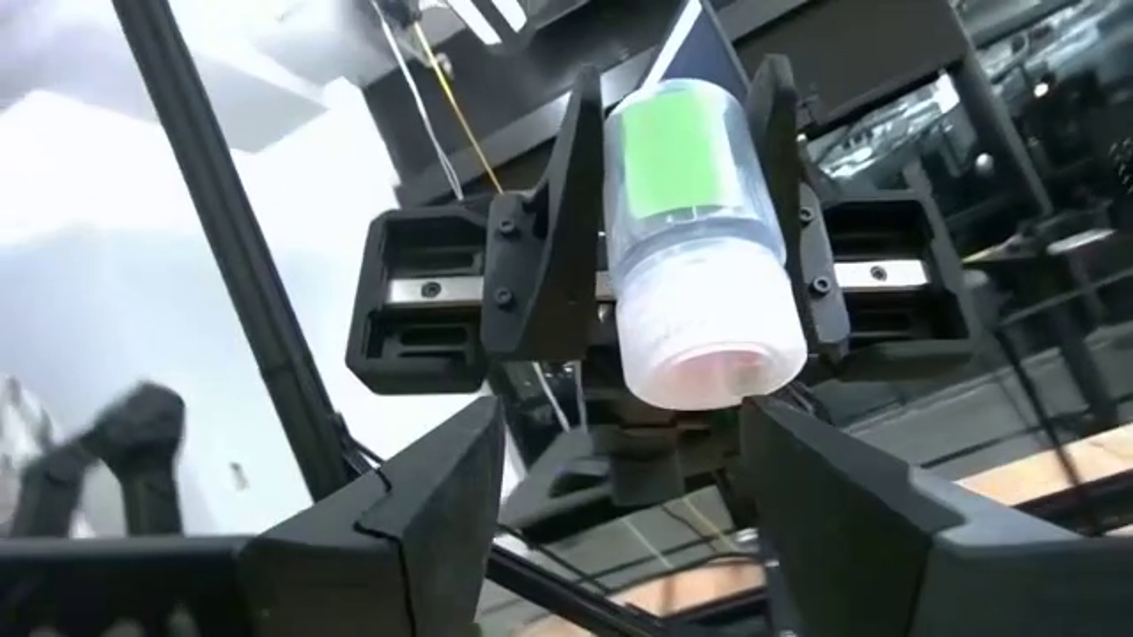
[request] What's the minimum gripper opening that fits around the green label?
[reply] Approx. 2.4 cm
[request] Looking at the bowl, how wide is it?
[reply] No bowl in view
